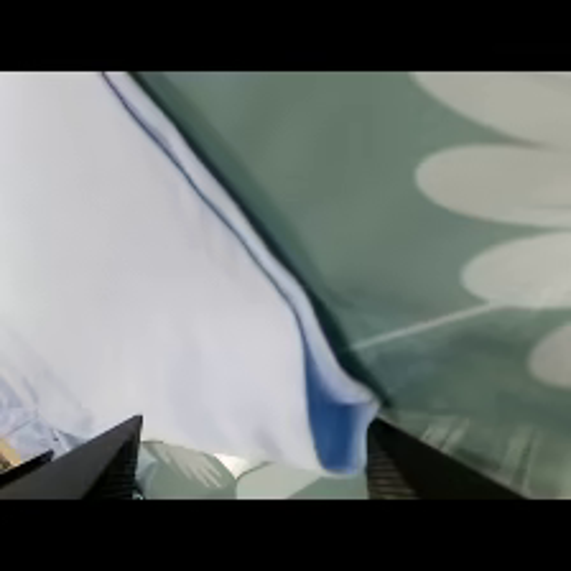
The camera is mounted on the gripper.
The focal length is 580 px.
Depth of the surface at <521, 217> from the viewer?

10.2 cm

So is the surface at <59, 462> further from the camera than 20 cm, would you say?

no

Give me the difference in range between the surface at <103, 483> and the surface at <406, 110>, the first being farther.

5.1 cm

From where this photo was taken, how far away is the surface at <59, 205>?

22.9 cm

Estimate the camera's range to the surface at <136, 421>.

18.7 cm

